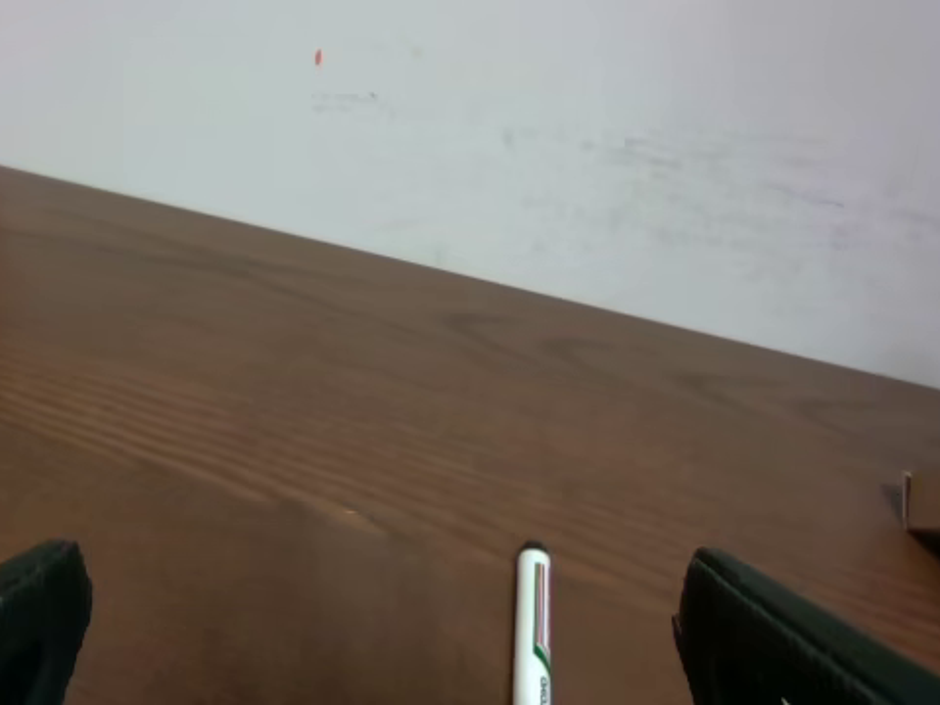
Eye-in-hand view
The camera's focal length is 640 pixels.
To get the tool pointing straight at the marker, which way do I go and by how much? Right 65 millimeters and down 155 millimeters
How far in front of the tool tip does the marker sit along the tool axis, ignoring sideways offset? About 109 millimeters
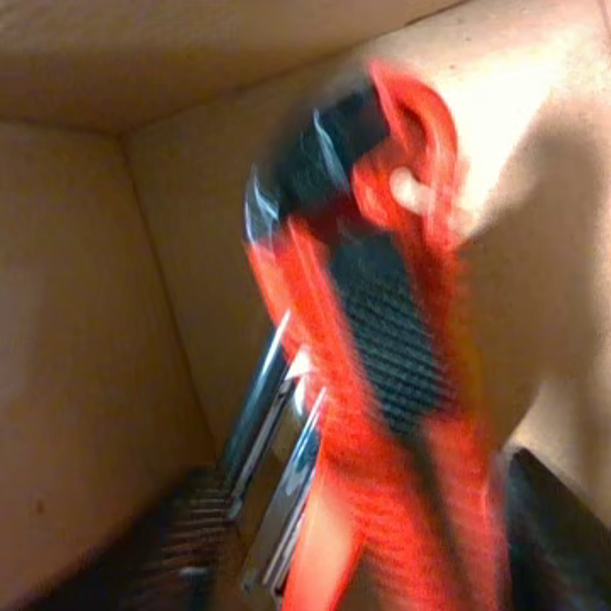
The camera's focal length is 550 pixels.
To get the tool pointing straight at the light-tan cardboard box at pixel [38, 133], which way do I go and by how much? Left 76 millimeters and up 53 millimeters
How far in front of the tool tip does the light-tan cardboard box sit along the tool axis, ignoring sideways offset? About 67 millimeters
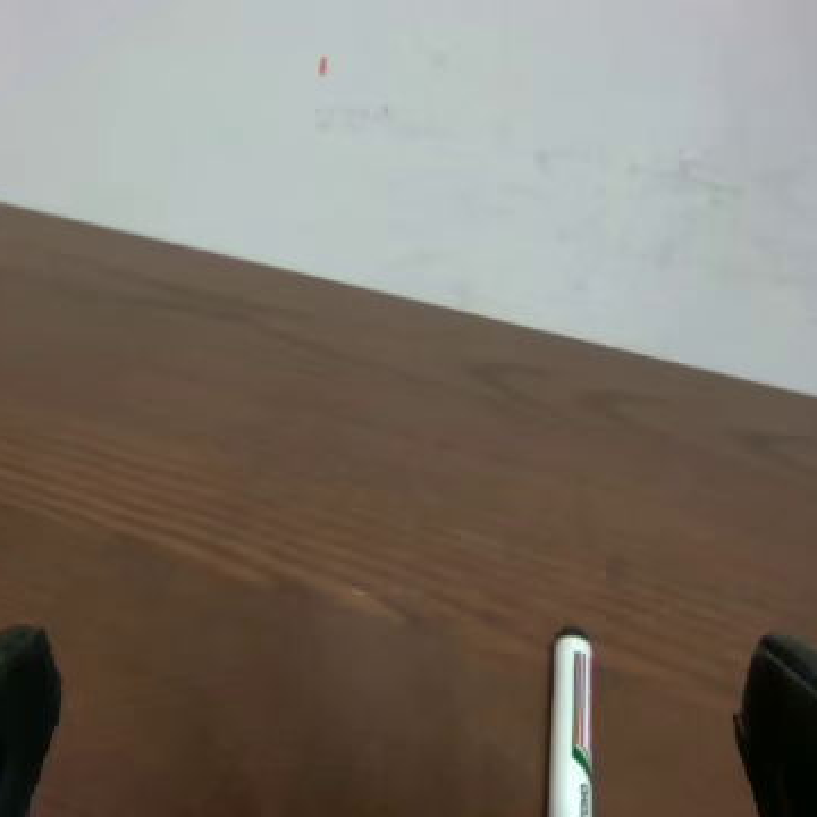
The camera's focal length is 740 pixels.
To get the tool pointing straight at the marker, which way do I go and by how much? Right 63 millimeters and down 156 millimeters
How far in front of the tool tip does the marker sit along the tool axis, ignoring sideways offset? About 101 millimeters
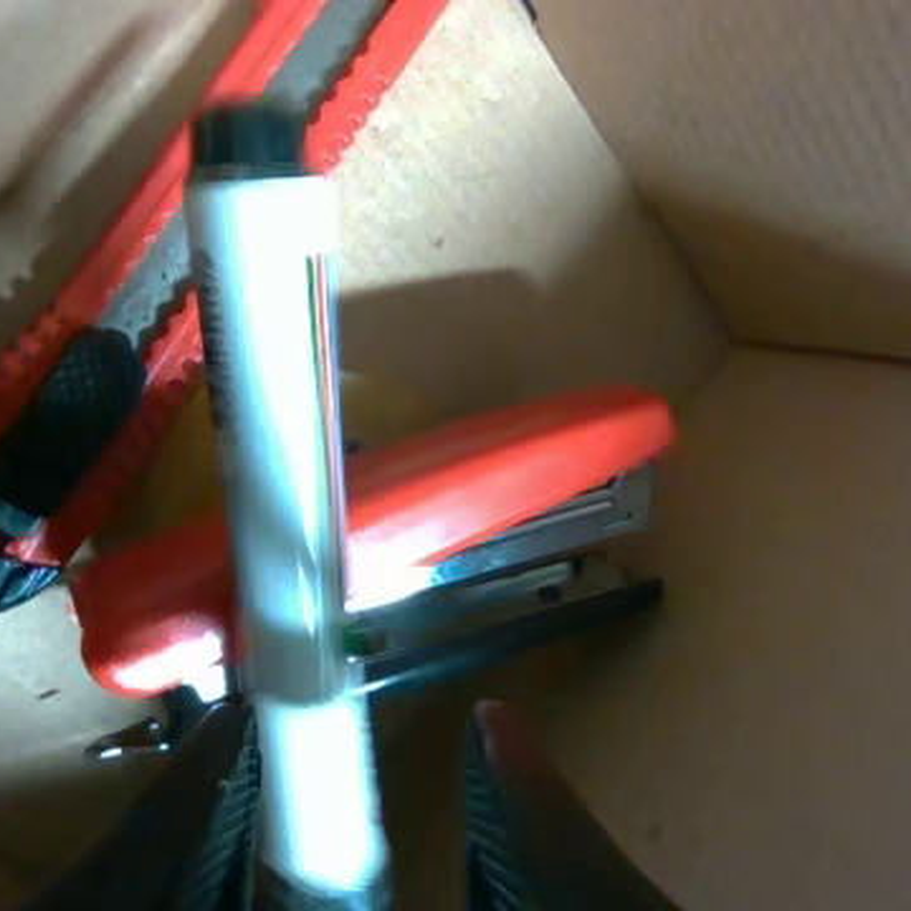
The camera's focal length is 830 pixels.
To get the tool pointing straight at the light-tan cardboard box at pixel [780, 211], which way do I go and by how much? Right 78 millimeters and up 47 millimeters
How far in front of the tool tip does the light-tan cardboard box sit along the tool axis, ignoring sideways offset? About 80 millimeters
